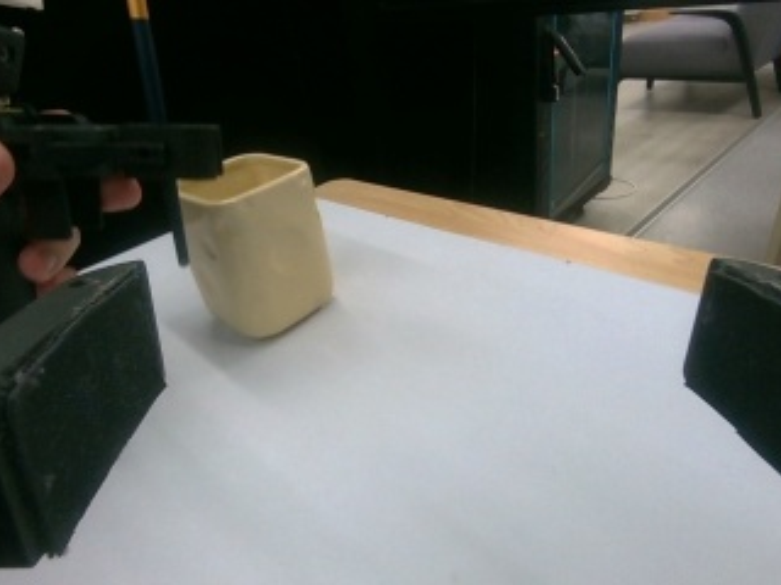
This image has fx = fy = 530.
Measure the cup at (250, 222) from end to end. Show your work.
True size ≈ 13.8 cm
Edge pixels: (236, 156), (275, 332)
Size in the image = sqrt((275 - 236)^2 + (332 - 156)^2) = 180 px
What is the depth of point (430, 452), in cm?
27.9
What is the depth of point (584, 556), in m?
0.219
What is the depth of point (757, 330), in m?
0.078
